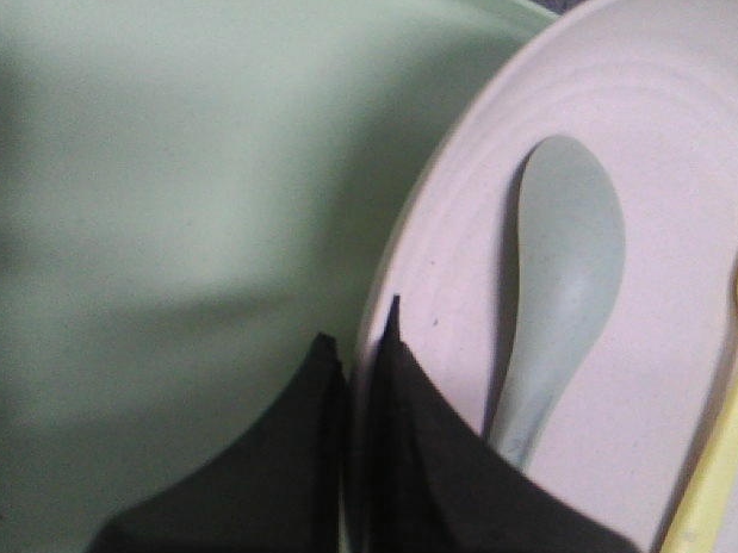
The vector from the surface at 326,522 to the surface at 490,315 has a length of 9.9 cm.
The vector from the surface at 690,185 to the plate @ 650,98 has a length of 3.9 cm.
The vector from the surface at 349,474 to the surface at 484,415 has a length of 7.1 cm.
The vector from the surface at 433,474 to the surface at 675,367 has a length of 17.2 cm.
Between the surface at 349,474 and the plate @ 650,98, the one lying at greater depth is the plate @ 650,98.
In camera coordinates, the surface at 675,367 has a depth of 21.2 cm.
